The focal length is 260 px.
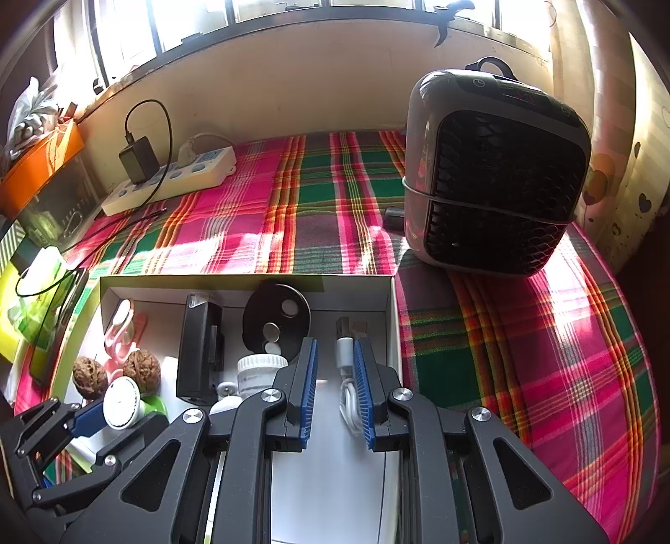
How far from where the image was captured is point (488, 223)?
12.6 cm

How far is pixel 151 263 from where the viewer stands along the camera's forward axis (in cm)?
20.9

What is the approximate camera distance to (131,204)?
29.7 centimetres

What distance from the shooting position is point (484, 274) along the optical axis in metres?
0.16

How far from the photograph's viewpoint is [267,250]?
20.3 centimetres

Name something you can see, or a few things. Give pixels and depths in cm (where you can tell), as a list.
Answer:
- dark fan heater [494, 176]: 10.5 cm
- power strip [168, 180]: 28.0 cm
- white USB cable [346, 356]

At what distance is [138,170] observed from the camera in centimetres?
27.8

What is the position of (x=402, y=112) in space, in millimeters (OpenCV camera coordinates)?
(109, -265, 334)

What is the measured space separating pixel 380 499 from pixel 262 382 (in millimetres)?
84

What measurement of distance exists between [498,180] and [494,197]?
0.034 feet

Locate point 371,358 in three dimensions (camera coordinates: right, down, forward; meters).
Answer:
(0.016, 0.032, 0.102)

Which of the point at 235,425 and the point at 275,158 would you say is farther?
the point at 275,158

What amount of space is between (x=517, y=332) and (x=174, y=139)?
536mm

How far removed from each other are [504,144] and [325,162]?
238 mm

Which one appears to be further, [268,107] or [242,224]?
[268,107]

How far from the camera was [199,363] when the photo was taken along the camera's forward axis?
117 mm

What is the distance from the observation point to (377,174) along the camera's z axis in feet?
0.88

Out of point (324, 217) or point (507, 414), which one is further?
point (324, 217)
